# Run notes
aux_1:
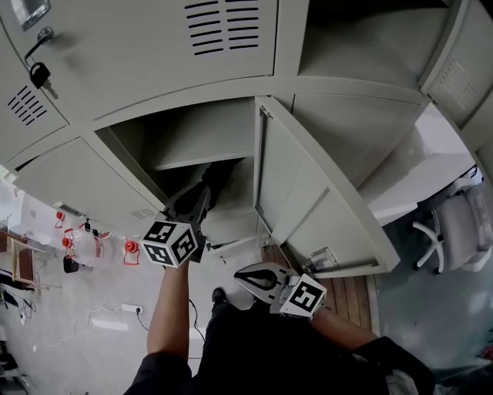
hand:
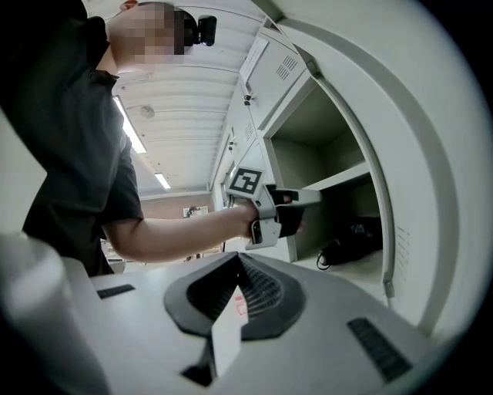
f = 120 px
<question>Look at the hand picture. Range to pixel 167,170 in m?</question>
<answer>3.14m</answer>
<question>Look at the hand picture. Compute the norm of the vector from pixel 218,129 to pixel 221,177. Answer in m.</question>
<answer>1.88m</answer>
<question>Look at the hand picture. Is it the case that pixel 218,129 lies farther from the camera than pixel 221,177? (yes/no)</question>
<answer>No</answer>
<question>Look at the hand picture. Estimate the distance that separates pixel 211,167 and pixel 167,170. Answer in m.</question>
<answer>1.38m</answer>
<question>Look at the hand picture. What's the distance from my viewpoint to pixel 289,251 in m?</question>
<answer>0.32m</answer>
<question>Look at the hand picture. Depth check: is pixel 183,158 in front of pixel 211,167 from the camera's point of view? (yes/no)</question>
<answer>Yes</answer>
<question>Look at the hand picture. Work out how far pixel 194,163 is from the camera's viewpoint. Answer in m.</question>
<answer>3.18m</answer>
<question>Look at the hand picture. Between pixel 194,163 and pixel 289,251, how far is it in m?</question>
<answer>3.46m</answer>
